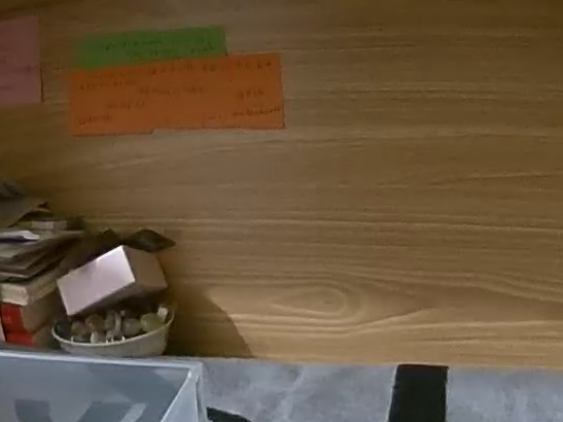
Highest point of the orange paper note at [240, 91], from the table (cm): 24.5
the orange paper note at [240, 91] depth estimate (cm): 51.3
